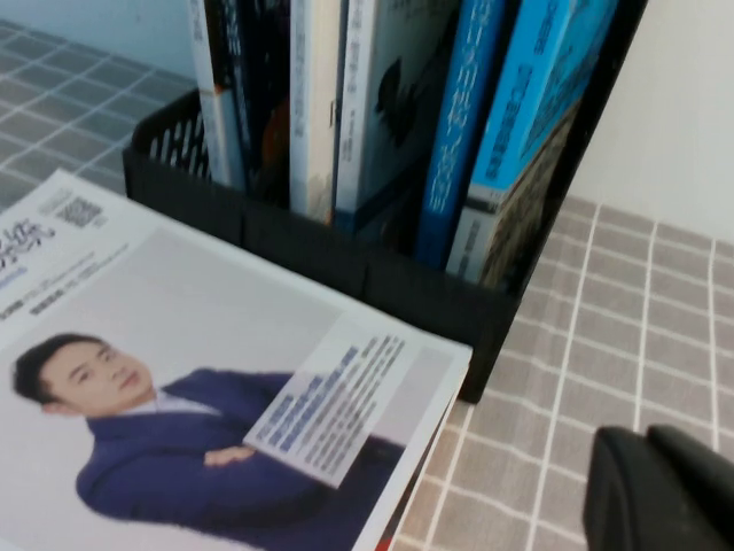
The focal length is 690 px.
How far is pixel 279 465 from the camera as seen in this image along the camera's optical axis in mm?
319

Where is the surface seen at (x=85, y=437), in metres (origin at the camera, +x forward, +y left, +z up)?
(0.315, 0.125, -0.066)

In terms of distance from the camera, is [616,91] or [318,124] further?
[616,91]

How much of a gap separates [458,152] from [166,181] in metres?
0.172

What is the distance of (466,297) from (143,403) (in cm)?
17.0

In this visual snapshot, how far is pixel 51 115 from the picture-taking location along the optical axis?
55.9 cm

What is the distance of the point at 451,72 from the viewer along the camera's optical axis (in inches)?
13.87

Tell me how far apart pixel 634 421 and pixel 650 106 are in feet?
0.862

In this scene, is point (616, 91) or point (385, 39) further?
point (616, 91)

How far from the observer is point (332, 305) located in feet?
1.309

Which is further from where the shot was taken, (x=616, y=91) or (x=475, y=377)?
(x=616, y=91)

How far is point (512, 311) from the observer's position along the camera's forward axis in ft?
1.187

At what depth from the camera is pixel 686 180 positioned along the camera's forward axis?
1.891ft

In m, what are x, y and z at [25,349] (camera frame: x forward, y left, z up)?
(0.347, 0.168, -0.029)

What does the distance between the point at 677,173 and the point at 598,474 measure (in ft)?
1.729

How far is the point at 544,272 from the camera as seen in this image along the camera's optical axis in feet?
1.735

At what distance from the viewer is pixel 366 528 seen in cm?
30.0
